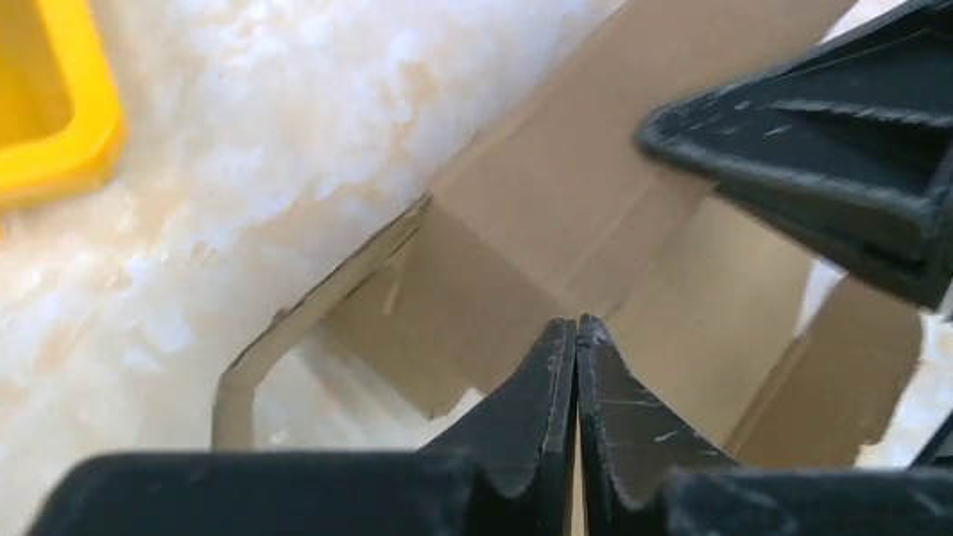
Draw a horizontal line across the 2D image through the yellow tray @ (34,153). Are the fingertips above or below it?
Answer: In the 2D image, the fingertips are below the yellow tray @ (34,153).
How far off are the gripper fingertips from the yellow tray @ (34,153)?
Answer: The gap is 15.8 centimeters.
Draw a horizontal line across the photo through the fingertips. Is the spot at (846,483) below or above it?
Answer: In the photo, the spot at (846,483) is below the fingertips.
